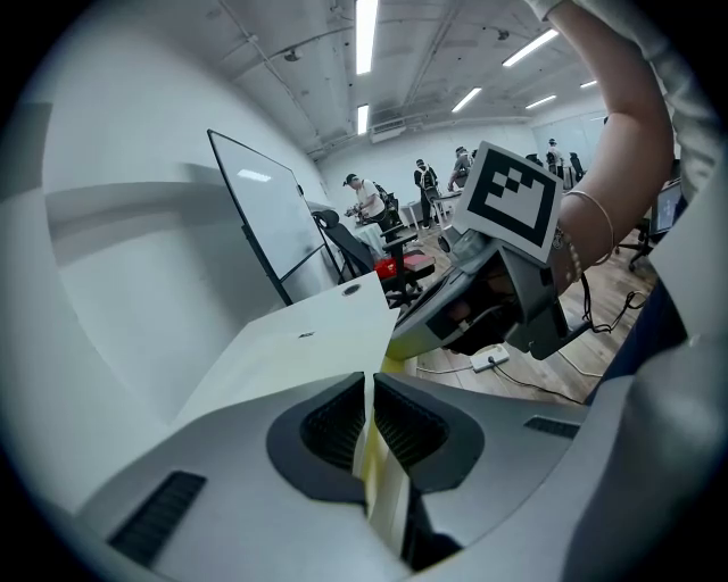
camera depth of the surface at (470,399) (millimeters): 61
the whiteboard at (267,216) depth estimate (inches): 34.2
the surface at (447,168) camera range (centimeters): 391.6
